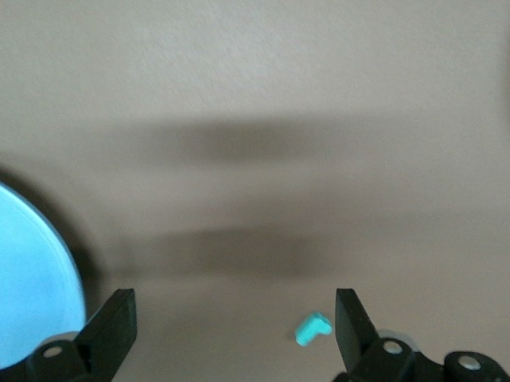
Centering the tool tip on the blue plate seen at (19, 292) calls for a sideways translation of 15.2 cm left.
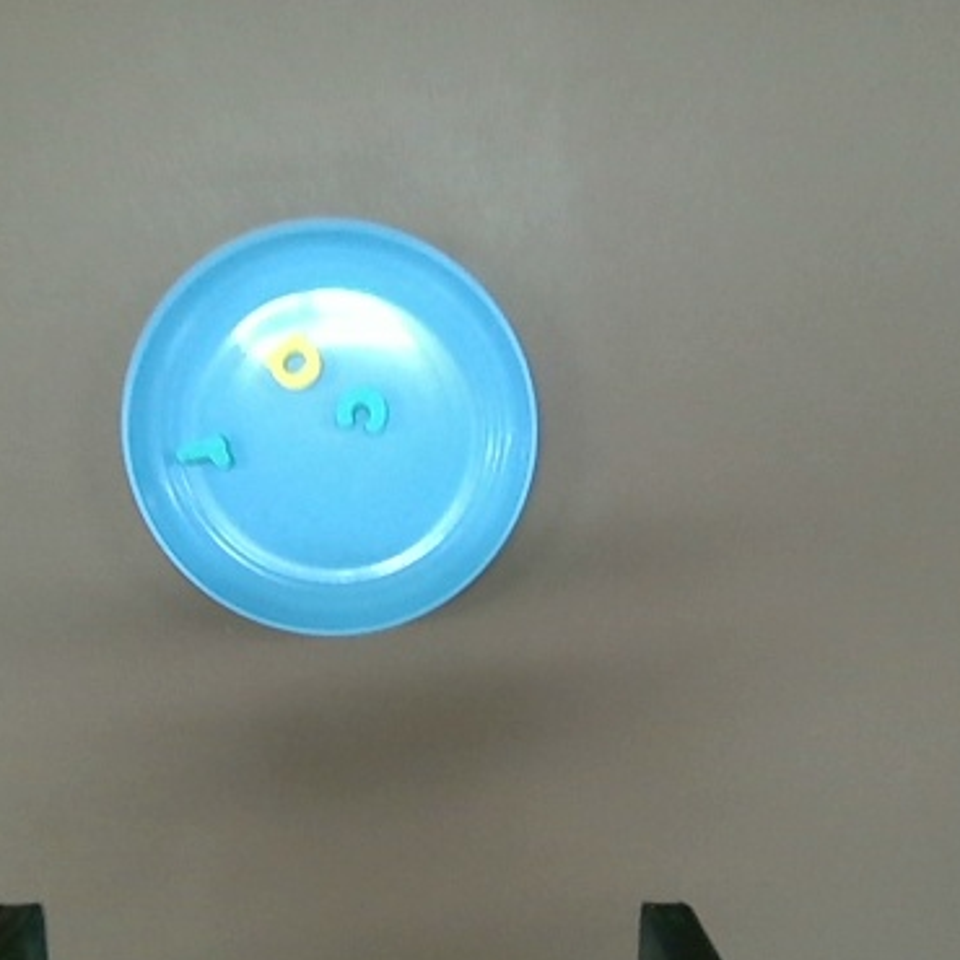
Centering the tool tip on the blue plate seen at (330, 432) calls for a sideways translation of 2.9 cm left.
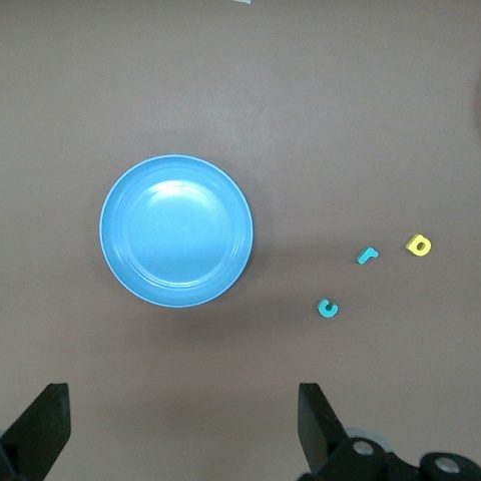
Centering the tool tip on the blue plate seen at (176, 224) calls for a sideways translation of 3.3 cm left.
